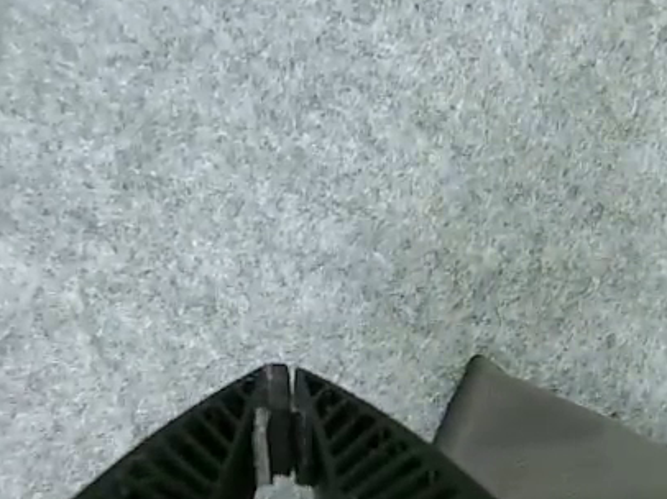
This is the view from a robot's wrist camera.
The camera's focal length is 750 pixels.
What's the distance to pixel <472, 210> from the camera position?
215 millimeters.
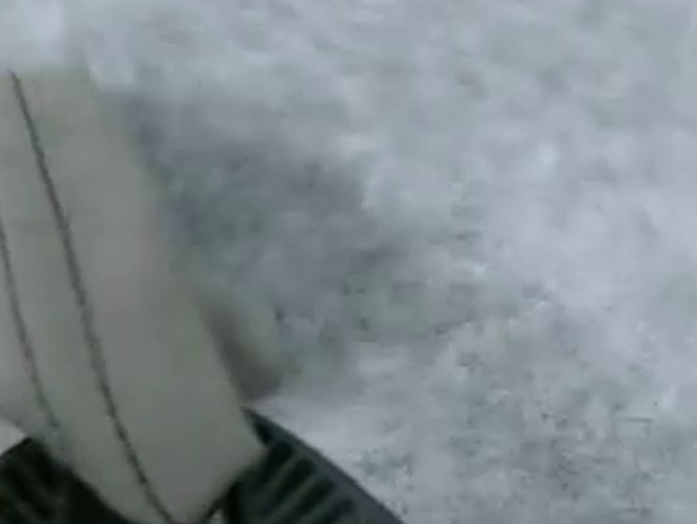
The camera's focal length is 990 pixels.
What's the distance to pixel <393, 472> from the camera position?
187 millimeters.
